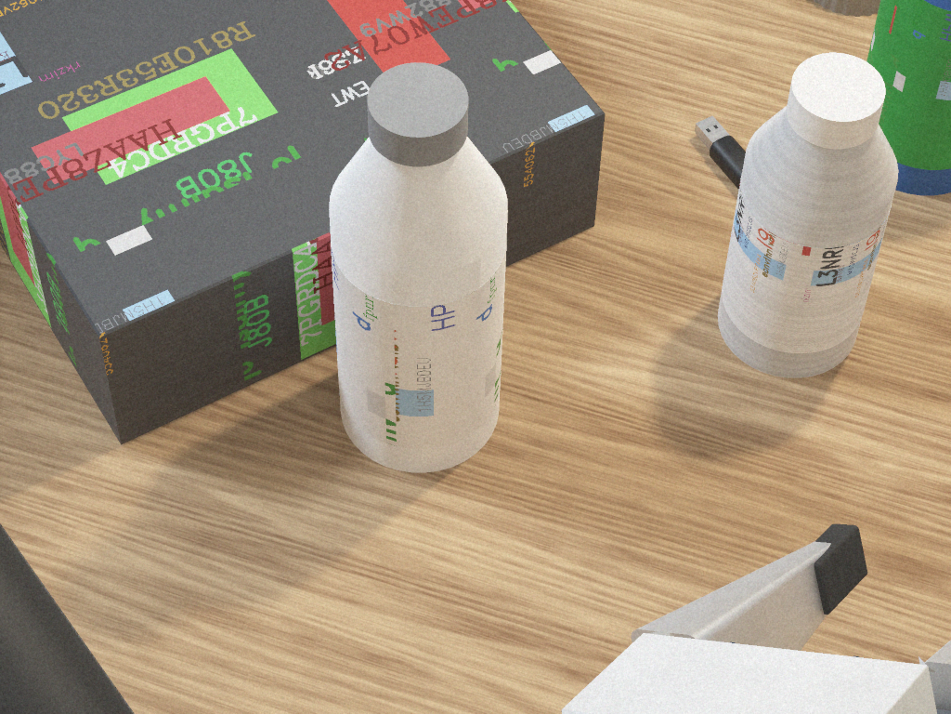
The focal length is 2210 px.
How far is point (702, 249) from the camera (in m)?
0.825
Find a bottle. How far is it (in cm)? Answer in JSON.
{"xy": [419, 277], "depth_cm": 67.6}
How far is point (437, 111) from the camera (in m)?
0.650
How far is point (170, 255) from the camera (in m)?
0.737
